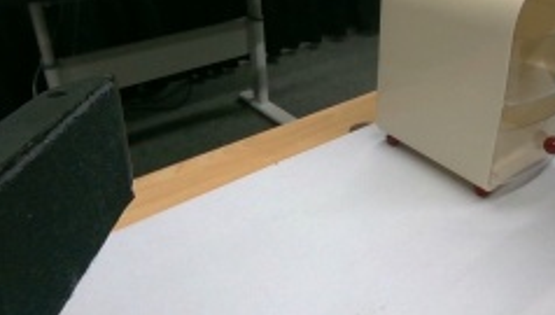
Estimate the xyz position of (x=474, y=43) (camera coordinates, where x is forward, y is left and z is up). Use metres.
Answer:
(0.408, -0.167, 0.096)

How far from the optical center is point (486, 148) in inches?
17.20

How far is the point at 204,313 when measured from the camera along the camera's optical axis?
377 millimetres

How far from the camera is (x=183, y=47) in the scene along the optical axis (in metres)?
1.869

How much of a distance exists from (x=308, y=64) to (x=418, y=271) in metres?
2.205

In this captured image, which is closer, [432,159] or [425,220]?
[425,220]

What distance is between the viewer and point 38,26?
153.1 centimetres

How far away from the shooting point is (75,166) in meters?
0.086

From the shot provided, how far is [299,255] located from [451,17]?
0.788 feet

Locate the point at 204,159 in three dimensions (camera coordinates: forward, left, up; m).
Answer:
(0.590, 0.082, -0.002)

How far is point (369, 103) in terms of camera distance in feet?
2.280

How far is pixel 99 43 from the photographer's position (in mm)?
1978

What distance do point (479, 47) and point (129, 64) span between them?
1.553m

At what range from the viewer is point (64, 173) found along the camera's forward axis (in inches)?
3.24

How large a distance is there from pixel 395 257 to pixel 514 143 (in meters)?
0.155

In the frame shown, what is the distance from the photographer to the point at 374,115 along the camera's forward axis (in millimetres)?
665

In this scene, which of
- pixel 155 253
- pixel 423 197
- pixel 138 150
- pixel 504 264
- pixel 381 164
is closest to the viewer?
pixel 504 264

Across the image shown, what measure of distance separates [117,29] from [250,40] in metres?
0.531

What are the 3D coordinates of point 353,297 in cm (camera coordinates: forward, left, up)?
(38.0, -5.7, -10.3)

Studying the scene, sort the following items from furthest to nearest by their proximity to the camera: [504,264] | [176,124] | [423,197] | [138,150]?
[176,124], [138,150], [423,197], [504,264]

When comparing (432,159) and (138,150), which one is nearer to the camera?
(432,159)

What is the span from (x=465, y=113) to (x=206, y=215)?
25.4 centimetres

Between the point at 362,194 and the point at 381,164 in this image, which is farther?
the point at 381,164
